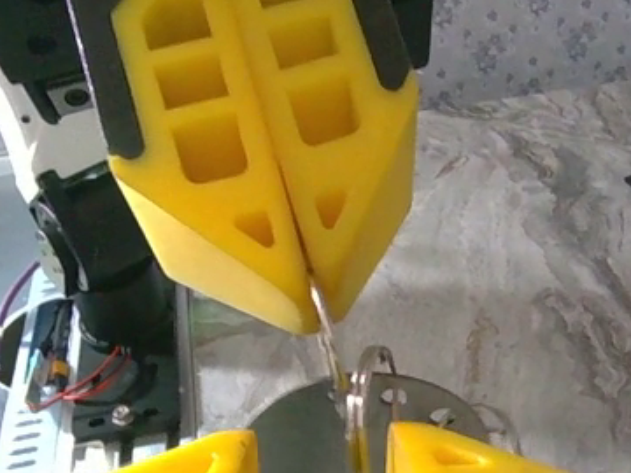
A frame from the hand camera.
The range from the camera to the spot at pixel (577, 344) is 0.49 meters.
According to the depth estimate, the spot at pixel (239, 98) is 0.11 meters from the camera.
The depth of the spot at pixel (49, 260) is 0.44 meters.
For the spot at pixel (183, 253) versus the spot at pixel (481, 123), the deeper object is the spot at pixel (481, 123).
